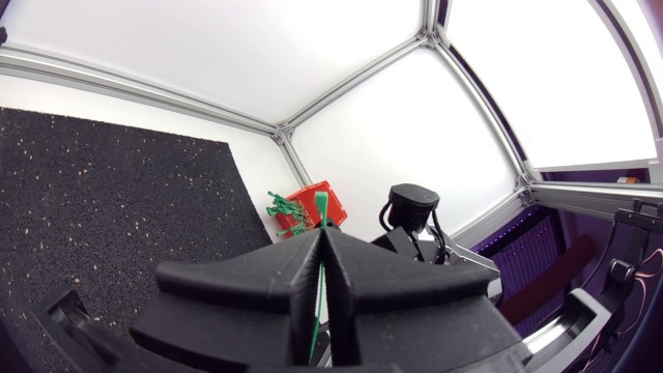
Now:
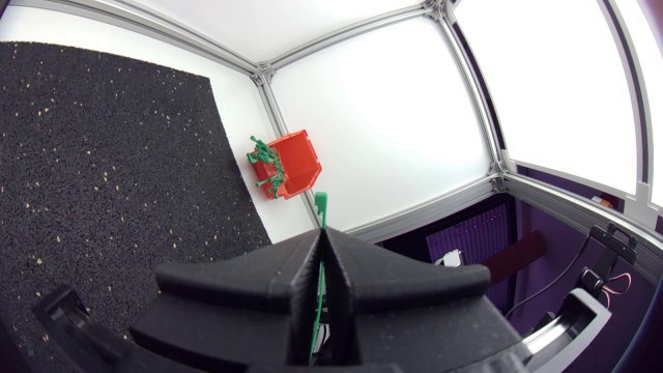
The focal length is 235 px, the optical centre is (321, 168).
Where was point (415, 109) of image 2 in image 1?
[430, 142]
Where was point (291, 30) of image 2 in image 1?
[299, 89]
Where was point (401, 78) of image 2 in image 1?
[411, 114]
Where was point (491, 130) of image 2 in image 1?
[509, 144]
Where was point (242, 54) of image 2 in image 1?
[259, 117]
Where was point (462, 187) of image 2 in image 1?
[491, 209]
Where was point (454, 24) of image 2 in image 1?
[450, 47]
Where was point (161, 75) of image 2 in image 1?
[181, 143]
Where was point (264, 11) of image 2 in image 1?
[268, 76]
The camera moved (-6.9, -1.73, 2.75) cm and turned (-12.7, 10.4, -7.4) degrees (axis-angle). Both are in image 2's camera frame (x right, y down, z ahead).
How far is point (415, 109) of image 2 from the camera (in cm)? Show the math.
Same point in image 1: (430, 142)
Lens distortion: too large to triangulate
Estimated depth ≈ 78.5 cm
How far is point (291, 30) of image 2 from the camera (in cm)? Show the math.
Same point in image 1: (299, 89)
Lens distortion: too large to triangulate
Estimated depth ≈ 65.8 cm
